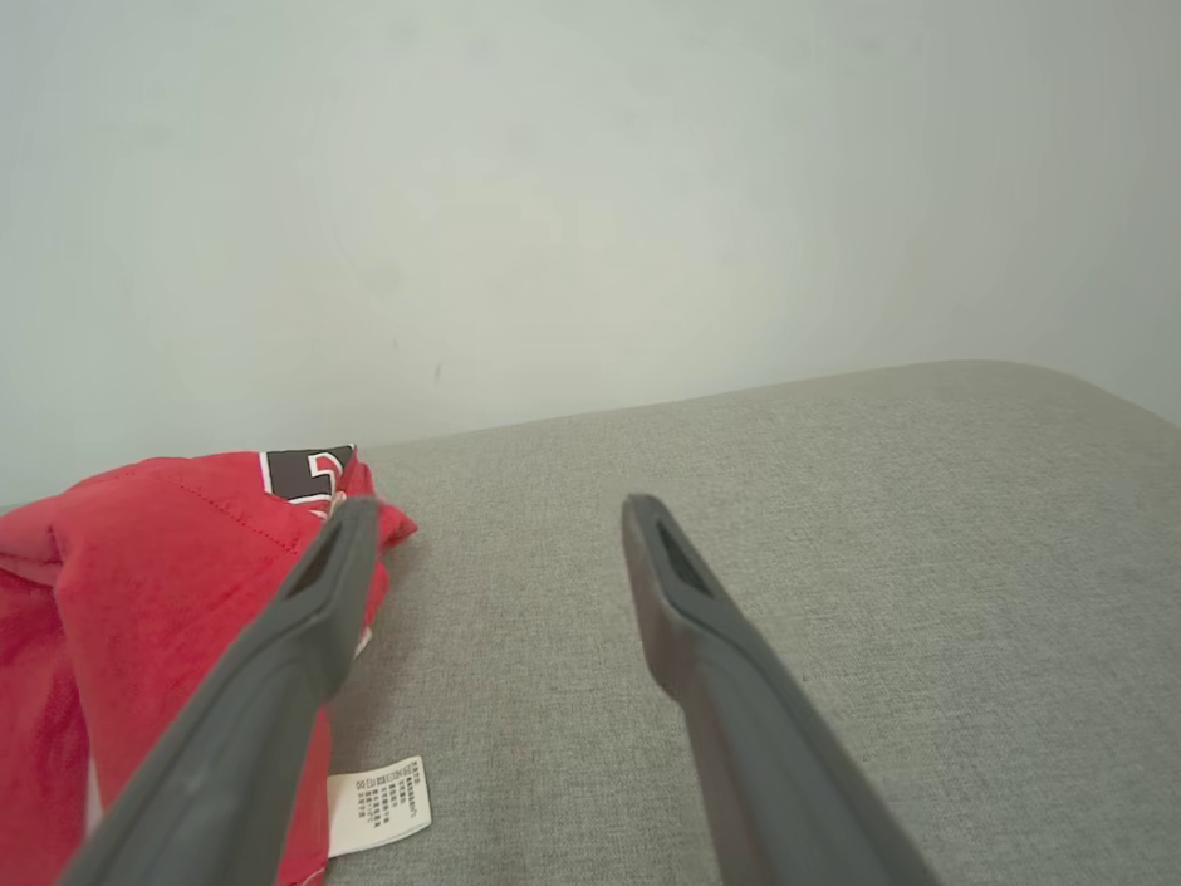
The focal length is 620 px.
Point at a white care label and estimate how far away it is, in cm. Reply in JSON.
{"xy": [378, 803], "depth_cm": 19.5}
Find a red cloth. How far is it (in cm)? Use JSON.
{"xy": [116, 579], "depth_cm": 17.4}
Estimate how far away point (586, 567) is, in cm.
27.1
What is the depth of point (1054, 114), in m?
0.449
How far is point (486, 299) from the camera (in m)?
0.540
